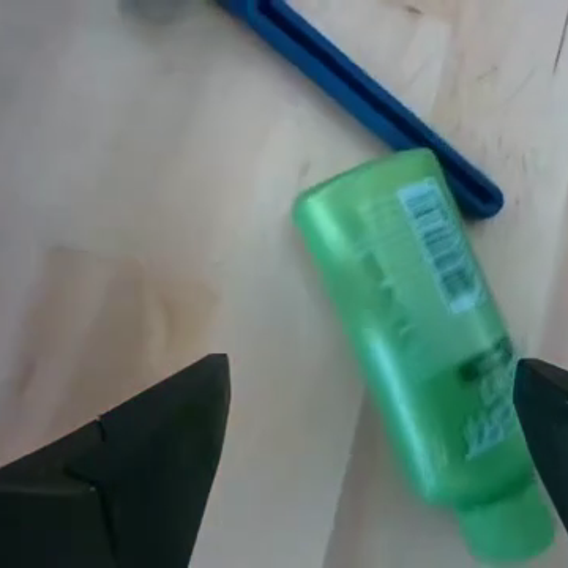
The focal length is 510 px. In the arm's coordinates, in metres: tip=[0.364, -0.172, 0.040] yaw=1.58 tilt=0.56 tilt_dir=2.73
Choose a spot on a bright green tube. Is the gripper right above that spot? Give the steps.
Bright green tube: pixel (426, 338)
Going straight down, the gripper lands at: (359, 377)
Offset right in the image ≈ 0.012 m
Offset up in the image ≈ 0.009 m
Image right, in the arm's axes = (cos(yaw), sin(yaw)) = (cos(1.58), sin(1.58)) = (-0.009, 1.000)
Image up, in the arm's axes = (-sin(yaw), cos(yaw)) = (-1.000, -0.009)
Move = offset right * image right + offset up * image up = 0.012 * (-0.009, 1.000) + 0.009 * (-1.000, -0.009) = (-0.009, 0.012) m
New position = tip + move = (0.364, -0.172) + (-0.009, 0.012) = (0.355, -0.160) m
Distance to move = sqrt((-0.009)^2 + 0.012^2) = 0.015 m
Lined up (within 0.02 m)? 0.015 < 0.02, so yes
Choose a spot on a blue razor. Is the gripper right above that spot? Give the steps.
Blue razor: pixel (355, 98)
Going straight down, the gripper lands at: (359, 377)
Offset right in the image ≈ 0.002 m
Offset up in the image ≈ 0.075 m
Image right, in the arm's axes = (cos(yaw), sin(yaw)) = (cos(1.58), sin(1.58)) = (-0.009, 1.000)
Image up, in the arm's axes = (-sin(yaw), cos(yaw)) = (-1.000, -0.009)
Move = offset right * image right + offset up * image up = 0.002 * (-0.009, 1.000) + 0.075 * (-1.000, -0.009) = (-0.075, 0.001) m
New position = tip + move = (0.364, -0.172) + (-0.075, 0.001) = (0.289, -0.171) m
Distance to move = sqrt((-0.075)^2 + 0.001^2) = 0.075 m
Lined up (within 0.02 m)? 0.075 >= 0.02, so no
